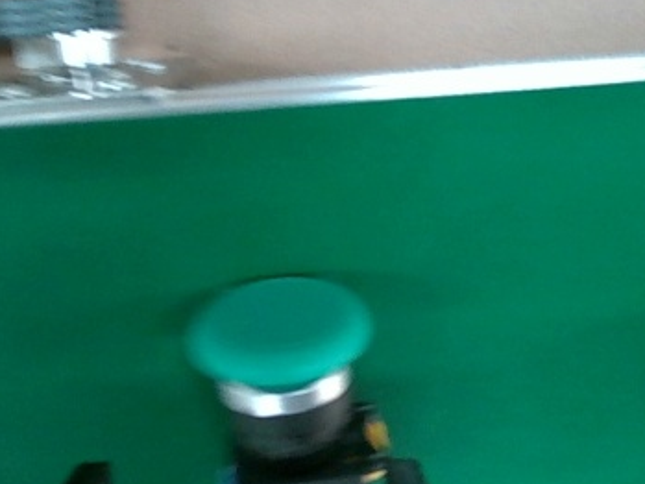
Q: How far apart are the surface at x=597, y=387 and the surface at x=10, y=167 in real space, point to point, in centimeters? A rough figure will do. Just the number.
A: 16
Q: How far apart are the surface at x=573, y=422 and the surface at x=104, y=36 in real space, point to point, in centimeters? A rough figure will do. Just the number.
A: 16
Q: How far apart are the surface at x=472, y=161 and the surface at x=608, y=388 in real space, point to point, in centimeters? A rough figure will do. Just the number.
A: 8
